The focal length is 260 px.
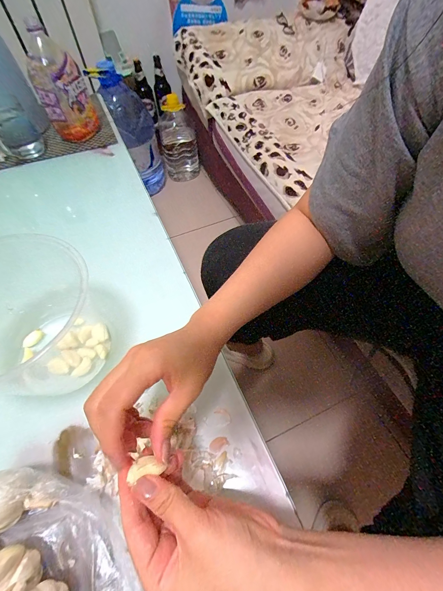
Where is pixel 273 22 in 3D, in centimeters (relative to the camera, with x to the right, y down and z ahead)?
(20.1, -105.5, 102.0)

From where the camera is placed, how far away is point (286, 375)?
0.772m

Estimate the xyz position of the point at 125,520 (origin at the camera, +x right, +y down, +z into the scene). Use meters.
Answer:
(-0.064, 0.149, 0.175)

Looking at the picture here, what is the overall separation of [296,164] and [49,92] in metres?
0.577

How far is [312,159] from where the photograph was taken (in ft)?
2.338

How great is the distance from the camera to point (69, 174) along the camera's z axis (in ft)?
2.108

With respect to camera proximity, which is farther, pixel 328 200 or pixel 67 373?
pixel 67 373

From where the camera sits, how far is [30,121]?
56.8cm

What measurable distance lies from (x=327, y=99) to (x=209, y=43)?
0.456 metres

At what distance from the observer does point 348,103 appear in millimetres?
891

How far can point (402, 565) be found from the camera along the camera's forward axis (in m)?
0.171

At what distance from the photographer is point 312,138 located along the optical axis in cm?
79.7

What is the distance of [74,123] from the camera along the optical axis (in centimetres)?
60.9

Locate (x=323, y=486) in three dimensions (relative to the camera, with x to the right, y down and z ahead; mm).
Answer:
(245, 459, 635)

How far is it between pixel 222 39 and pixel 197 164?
0.481 meters

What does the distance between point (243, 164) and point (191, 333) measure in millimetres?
669

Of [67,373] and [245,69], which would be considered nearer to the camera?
[67,373]

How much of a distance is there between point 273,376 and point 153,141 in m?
1.082

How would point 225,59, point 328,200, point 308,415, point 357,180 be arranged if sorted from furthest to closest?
point 225,59
point 308,415
point 328,200
point 357,180

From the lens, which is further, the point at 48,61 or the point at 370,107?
the point at 48,61

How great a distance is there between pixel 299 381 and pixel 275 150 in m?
0.658

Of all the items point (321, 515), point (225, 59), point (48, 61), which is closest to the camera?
point (48, 61)

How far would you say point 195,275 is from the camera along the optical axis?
121.4 centimetres
